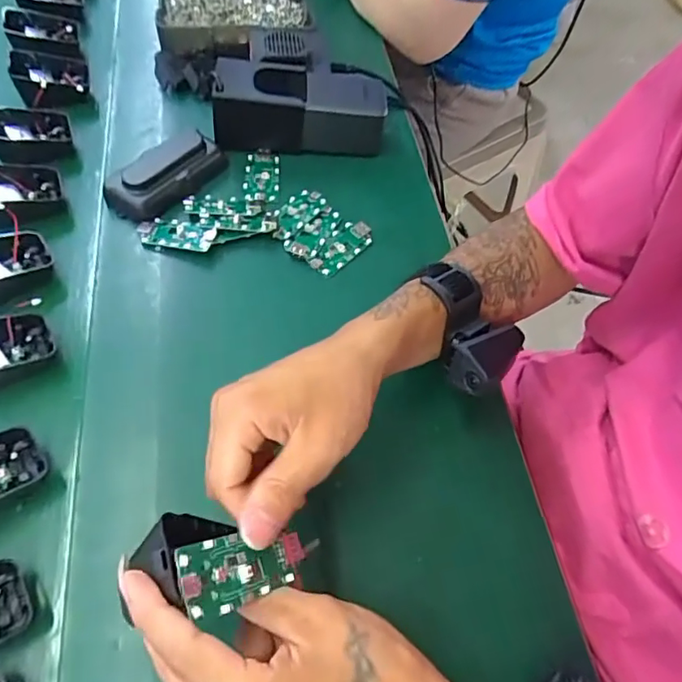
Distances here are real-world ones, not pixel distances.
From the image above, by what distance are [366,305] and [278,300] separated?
3.08 inches

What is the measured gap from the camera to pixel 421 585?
328mm

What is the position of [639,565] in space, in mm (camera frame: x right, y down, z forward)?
(213, 160, 379)

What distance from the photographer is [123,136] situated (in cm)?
50.1

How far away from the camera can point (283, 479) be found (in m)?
0.257

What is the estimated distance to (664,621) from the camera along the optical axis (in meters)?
0.375

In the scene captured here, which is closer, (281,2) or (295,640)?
(295,640)

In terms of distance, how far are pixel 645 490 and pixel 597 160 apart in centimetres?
23.8

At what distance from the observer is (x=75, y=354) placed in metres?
0.392

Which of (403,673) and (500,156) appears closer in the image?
(403,673)

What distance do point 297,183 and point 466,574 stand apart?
0.350 m

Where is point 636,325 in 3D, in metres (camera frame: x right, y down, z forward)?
(0.237, -0.013, 0.424)

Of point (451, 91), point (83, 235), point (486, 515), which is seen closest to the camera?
point (486, 515)

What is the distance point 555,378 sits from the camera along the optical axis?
474 millimetres

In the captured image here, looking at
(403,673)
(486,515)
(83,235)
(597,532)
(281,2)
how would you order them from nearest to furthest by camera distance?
(403,673), (486,515), (597,532), (83,235), (281,2)

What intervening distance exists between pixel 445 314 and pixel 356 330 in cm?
6.6

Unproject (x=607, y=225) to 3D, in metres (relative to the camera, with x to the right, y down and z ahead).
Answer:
(0.176, -0.076, 0.350)

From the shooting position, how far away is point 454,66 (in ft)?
2.422

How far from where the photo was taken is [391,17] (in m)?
0.647

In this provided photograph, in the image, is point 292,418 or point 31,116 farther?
point 31,116

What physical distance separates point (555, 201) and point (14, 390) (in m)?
0.405

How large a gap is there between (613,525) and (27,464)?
0.409 meters

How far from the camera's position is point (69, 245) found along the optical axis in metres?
0.450
